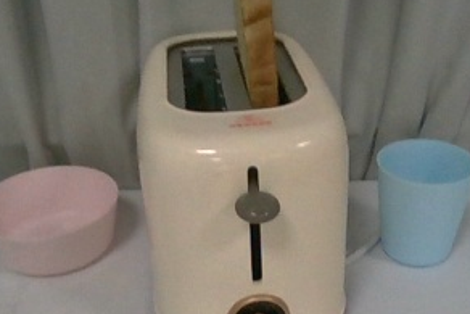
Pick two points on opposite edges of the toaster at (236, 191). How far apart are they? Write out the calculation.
Physical size ≈ 12.2 cm
Edges: (143, 197), (347, 186)
Size in pixels = √((347 - 143)² + (197 - 186)²) = 204 px
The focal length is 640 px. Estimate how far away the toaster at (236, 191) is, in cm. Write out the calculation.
Distance = focal length · physical size / size in pixels = 640 · 12.2 / 204 = 38.3 cm
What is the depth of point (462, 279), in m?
0.504
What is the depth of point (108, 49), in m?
0.526
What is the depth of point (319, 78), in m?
0.422
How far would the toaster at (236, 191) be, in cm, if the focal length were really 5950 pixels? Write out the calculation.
Distance = focal length · physical size / size in pixels = 5950 · 12.2 / 204 = 355.8 cm
